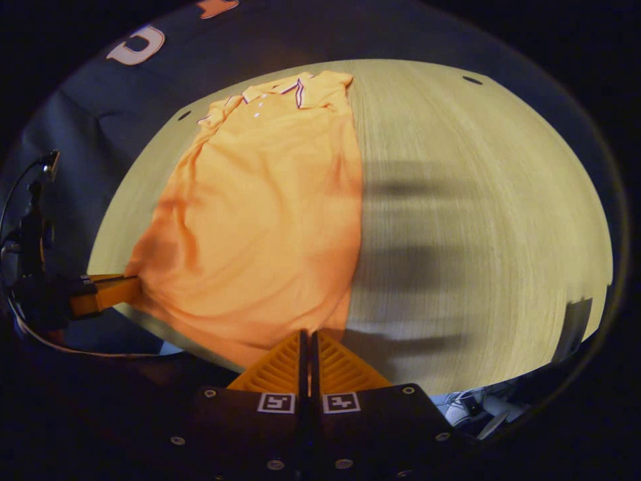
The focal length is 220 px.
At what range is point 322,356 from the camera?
4.09 inches

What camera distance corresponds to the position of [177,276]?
183 mm

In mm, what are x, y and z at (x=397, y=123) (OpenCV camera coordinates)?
(96, -161, 212)

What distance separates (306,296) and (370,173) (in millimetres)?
136

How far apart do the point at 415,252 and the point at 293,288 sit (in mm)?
97

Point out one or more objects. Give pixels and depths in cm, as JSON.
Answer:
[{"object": "shirt", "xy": [262, 220], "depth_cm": 18.8}, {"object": "table", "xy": [476, 234], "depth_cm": 14.1}]

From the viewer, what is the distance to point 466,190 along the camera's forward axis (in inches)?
6.22

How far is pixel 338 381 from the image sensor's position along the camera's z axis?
3.14 inches

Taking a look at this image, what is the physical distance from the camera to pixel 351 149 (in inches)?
8.01

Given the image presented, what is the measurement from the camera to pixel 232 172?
225mm

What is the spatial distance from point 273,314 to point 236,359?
5.8cm

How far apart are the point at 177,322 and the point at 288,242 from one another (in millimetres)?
147

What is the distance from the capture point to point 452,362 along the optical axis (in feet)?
0.35

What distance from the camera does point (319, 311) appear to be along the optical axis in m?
0.14

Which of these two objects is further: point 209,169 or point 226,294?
point 209,169

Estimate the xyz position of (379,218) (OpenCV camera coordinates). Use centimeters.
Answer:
(4.8, -2.0, 16.7)

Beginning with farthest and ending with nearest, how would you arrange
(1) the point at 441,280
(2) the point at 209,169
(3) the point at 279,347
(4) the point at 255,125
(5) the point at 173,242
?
(4) the point at 255,125 → (2) the point at 209,169 → (5) the point at 173,242 → (1) the point at 441,280 → (3) the point at 279,347

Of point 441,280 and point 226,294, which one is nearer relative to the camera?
point 441,280
